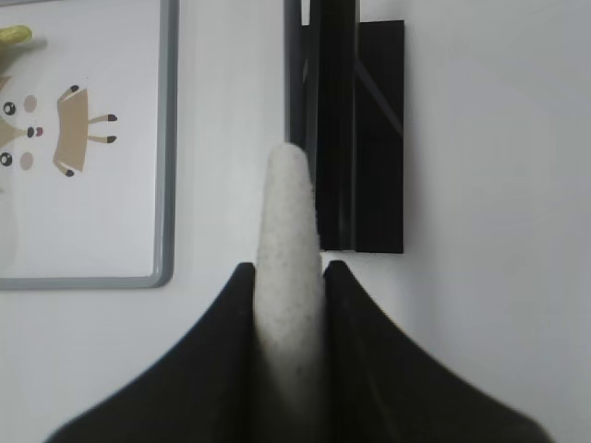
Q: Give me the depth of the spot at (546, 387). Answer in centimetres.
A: 27 centimetres
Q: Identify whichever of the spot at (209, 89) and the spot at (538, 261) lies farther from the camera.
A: The spot at (209, 89)
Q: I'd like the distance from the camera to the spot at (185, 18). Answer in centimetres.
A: 33 centimetres
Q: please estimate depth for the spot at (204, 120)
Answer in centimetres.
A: 32 centimetres
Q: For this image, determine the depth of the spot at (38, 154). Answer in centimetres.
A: 33 centimetres
